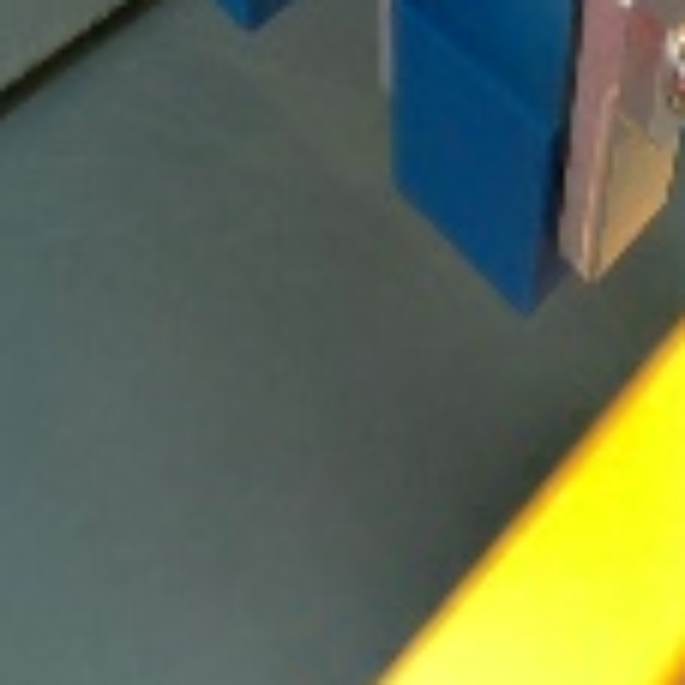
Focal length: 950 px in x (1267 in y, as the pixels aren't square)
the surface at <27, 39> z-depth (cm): 32
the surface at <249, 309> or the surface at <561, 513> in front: surface at <561, 513>
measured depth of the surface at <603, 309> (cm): 26
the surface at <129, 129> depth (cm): 31
